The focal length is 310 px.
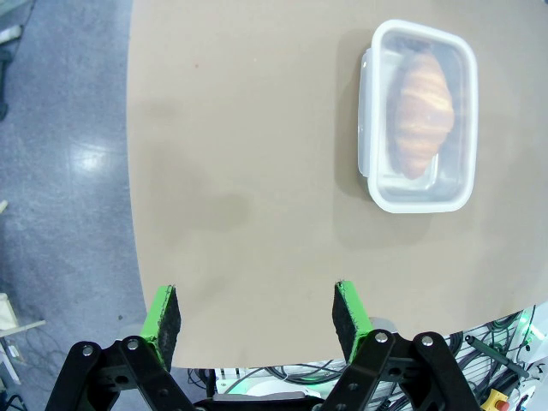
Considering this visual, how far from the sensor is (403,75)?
31.8 centimetres

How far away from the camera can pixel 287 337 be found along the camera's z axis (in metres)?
0.38

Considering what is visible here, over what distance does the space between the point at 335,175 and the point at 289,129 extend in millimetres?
71

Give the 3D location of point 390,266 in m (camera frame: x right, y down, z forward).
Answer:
(0.150, 0.073, 0.375)

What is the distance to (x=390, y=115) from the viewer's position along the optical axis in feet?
1.07

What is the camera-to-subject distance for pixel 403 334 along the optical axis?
0.41 meters

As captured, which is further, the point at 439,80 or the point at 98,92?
the point at 98,92

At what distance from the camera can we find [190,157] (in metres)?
0.31

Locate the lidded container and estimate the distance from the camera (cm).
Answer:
(417,115), 33.1 cm

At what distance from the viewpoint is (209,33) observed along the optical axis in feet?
0.93

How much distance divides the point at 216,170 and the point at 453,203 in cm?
28.8

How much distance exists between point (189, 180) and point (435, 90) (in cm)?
30.5

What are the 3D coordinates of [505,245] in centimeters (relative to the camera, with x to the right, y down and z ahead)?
(37.0, 5.7, 39.8)

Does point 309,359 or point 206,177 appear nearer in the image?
point 206,177

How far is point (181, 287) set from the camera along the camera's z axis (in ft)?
1.15

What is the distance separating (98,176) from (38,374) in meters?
1.36

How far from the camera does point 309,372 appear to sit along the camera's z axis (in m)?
0.58

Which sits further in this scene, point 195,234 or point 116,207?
point 116,207
